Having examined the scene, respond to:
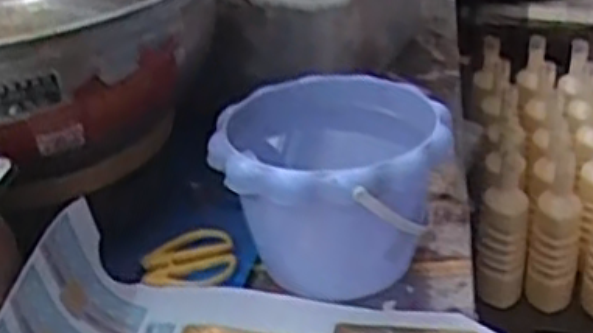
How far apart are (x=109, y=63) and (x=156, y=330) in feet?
0.562

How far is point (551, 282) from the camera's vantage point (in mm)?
1425

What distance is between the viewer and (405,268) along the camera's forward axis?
2.015 ft

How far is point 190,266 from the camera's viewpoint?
2.115ft

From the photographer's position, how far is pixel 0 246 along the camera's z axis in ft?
1.700

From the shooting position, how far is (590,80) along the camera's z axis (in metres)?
1.710

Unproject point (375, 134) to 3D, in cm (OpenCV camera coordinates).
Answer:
(5.7, -2.3, 66.3)

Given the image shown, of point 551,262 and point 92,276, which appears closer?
point 92,276

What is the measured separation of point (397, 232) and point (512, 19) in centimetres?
154.6

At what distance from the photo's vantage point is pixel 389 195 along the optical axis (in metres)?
0.543

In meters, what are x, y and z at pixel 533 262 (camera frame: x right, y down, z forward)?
(0.369, 0.149, 1.416)

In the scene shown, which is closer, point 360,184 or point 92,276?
point 360,184

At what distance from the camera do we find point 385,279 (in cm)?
60.8

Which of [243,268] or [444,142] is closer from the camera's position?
[444,142]

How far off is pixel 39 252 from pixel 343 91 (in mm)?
238

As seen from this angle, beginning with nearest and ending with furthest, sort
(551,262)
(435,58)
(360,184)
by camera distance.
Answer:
(360,184), (435,58), (551,262)

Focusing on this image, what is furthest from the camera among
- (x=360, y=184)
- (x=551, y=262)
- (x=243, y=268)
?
(x=551, y=262)

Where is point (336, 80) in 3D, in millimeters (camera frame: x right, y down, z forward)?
(29, -62, 662)

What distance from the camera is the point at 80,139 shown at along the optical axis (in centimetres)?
58.1

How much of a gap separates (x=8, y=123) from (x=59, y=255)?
8.5 centimetres

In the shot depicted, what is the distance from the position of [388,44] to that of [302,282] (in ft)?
1.163

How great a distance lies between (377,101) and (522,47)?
1.389 m

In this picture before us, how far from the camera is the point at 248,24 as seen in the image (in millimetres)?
773
